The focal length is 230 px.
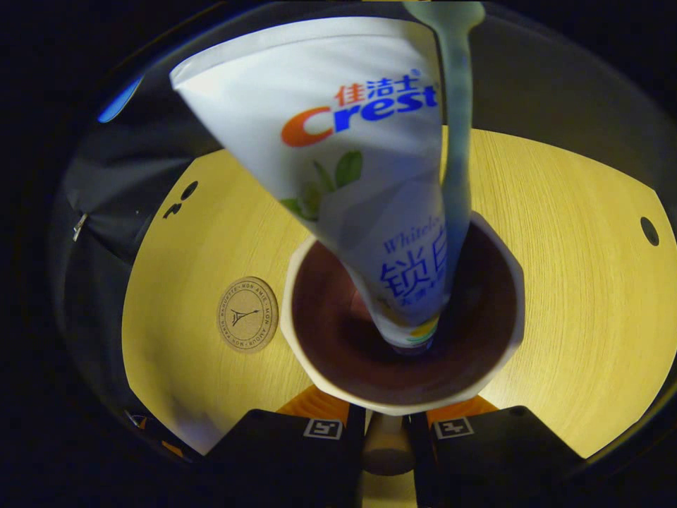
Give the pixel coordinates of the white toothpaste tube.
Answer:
(355, 177)

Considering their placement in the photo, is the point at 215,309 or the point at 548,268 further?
the point at 215,309

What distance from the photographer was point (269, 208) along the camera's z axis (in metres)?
0.279

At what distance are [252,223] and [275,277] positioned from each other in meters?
0.098

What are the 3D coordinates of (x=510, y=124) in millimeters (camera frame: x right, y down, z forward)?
(213, -203, 187)

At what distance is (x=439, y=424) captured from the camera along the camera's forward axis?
5.5cm

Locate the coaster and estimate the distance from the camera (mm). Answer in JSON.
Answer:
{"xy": [247, 315], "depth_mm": 225}

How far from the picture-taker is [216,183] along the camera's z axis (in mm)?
365

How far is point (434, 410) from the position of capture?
0.222 feet

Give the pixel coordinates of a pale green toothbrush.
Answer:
(456, 141)

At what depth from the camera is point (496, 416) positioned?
49 mm

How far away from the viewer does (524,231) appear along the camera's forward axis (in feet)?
0.536

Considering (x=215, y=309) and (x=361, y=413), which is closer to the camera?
(x=361, y=413)

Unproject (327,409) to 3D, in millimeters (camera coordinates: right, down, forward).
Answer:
(-9, 76, 77)

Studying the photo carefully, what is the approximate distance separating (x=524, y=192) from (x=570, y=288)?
128 mm

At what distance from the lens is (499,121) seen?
7.52 inches

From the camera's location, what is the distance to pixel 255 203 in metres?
0.294

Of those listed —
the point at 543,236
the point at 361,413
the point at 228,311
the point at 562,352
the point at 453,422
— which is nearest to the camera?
the point at 453,422

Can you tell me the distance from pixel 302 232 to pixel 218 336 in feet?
0.569

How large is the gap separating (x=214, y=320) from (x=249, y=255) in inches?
4.07
